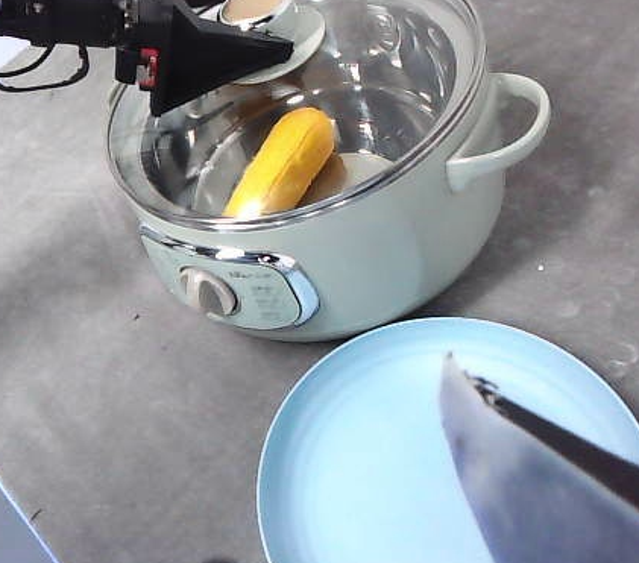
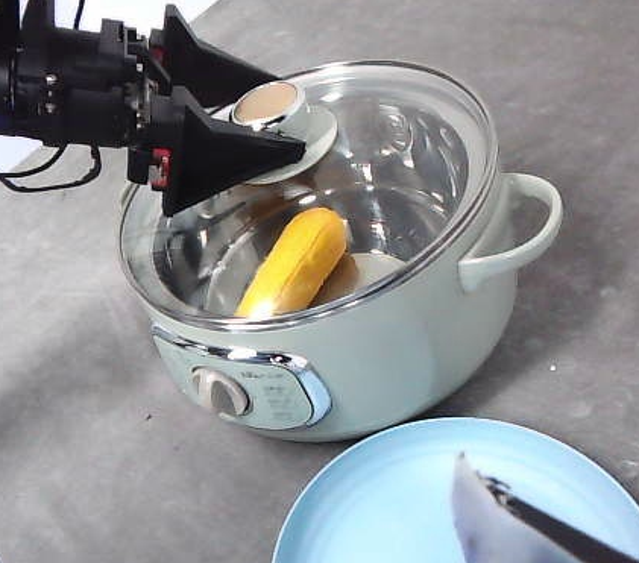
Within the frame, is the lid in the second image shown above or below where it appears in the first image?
Below.
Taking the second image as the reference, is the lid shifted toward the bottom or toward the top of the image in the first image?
Toward the top.
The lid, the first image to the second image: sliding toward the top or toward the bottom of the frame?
Toward the bottom.
